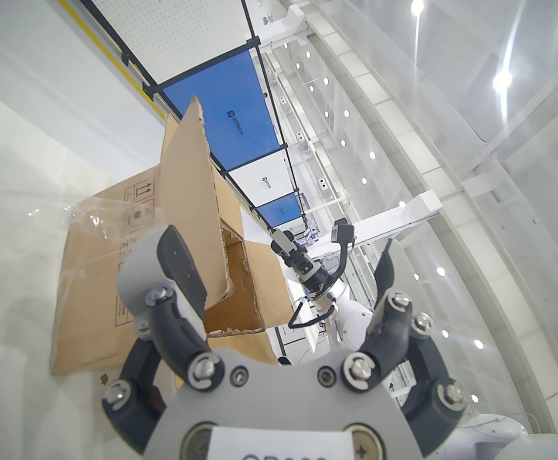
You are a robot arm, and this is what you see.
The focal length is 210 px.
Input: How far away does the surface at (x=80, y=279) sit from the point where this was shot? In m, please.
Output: around 0.248 meters
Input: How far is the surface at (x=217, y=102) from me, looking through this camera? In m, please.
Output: around 2.279 meters
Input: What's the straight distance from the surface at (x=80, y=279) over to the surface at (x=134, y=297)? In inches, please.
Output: around 10.7 inches
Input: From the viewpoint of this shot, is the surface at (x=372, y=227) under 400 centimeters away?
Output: no
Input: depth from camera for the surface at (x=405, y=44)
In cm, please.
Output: around 678.1 centimeters
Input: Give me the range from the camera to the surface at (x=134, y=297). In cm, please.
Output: around 7.2 centimeters
